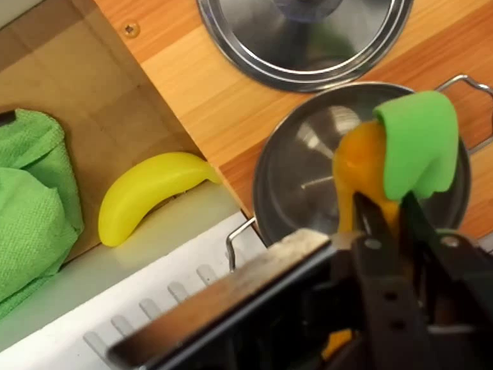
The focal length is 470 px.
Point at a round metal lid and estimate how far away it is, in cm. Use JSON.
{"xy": [306, 1], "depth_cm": 21.2}
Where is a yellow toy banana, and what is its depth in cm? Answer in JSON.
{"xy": [170, 173], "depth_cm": 30.8}
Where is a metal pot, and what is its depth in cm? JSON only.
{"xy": [295, 193], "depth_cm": 22.4}
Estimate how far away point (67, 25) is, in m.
0.284
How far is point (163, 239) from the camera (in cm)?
27.5
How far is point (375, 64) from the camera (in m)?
0.223
